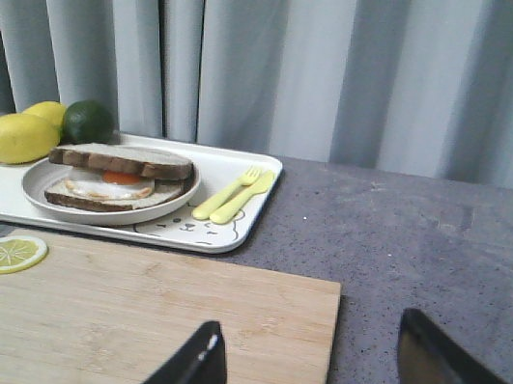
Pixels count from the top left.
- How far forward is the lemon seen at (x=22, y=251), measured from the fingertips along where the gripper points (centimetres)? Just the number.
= 29.6
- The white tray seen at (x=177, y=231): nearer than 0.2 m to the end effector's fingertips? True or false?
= False.
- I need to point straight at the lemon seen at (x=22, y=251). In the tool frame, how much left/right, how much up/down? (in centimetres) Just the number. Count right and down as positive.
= (-26.1, 10.7)
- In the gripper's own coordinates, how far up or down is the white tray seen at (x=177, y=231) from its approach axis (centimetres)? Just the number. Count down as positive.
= 12.3
